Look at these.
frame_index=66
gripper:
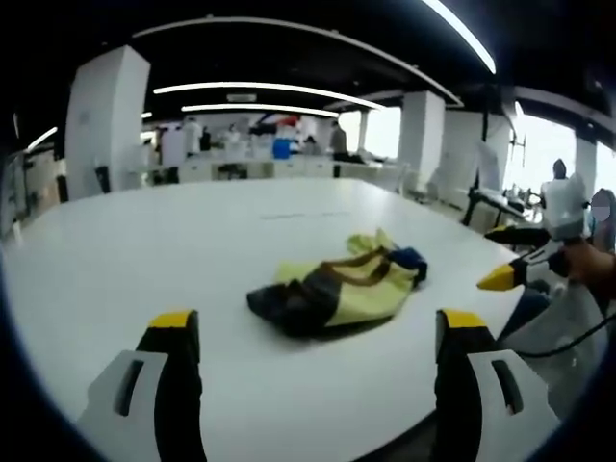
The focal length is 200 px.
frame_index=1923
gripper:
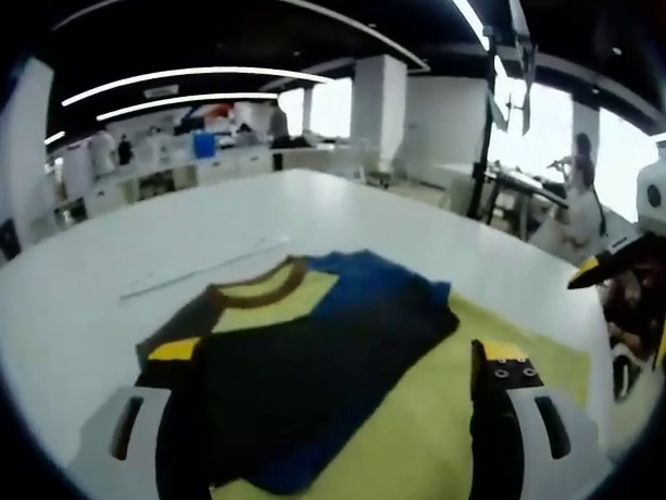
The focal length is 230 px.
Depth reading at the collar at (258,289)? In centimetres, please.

~26 cm

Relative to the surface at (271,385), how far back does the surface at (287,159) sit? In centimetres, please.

~319 cm

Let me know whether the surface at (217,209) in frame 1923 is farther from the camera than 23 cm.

yes

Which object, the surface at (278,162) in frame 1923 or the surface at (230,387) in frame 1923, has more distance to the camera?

the surface at (278,162) in frame 1923

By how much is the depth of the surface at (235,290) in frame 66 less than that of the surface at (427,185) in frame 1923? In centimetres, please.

402 cm

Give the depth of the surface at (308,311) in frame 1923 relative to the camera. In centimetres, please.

~24 cm

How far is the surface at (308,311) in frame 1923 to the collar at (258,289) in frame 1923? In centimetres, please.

~7 cm

